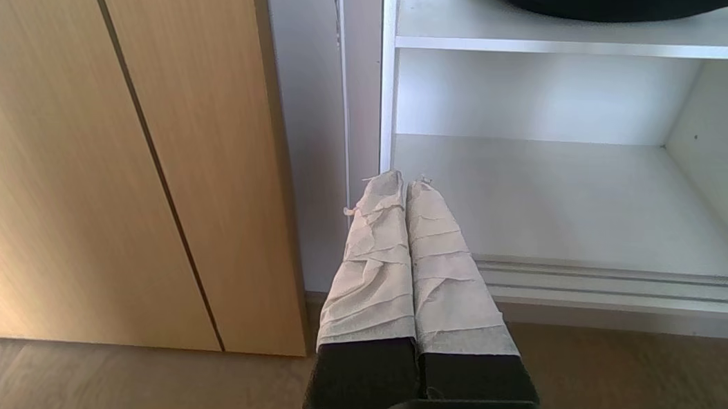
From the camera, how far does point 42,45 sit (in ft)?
1.341

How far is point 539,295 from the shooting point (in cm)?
86.1

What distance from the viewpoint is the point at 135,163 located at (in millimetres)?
491

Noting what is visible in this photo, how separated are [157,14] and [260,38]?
0.092 meters

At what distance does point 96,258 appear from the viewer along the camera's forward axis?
1.929 feet

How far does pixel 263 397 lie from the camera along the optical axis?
0.784 m

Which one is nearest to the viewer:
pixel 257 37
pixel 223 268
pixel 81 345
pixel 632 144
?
pixel 257 37

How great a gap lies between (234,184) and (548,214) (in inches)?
30.44

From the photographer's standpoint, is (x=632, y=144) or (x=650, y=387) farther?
(x=632, y=144)

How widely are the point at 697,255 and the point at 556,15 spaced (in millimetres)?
600

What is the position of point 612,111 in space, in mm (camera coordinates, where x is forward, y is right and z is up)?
(1147, 636, 237)

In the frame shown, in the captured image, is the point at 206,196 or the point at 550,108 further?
the point at 550,108

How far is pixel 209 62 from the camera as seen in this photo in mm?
426

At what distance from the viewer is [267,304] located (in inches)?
26.13

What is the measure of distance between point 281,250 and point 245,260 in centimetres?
5.3

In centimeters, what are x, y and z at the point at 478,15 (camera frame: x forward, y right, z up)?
(73.8, 18.8, 31.0)

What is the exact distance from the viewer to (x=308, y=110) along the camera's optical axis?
1.946ft

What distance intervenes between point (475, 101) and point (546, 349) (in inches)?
25.09

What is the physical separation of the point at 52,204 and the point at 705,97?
1280mm

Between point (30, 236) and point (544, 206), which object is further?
point (544, 206)

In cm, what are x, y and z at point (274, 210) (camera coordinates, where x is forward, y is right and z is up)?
(54.0, -10.8, -0.8)

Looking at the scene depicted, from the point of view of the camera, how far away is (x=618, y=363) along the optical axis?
82.7cm

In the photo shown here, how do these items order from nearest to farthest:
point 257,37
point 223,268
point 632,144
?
point 257,37
point 223,268
point 632,144
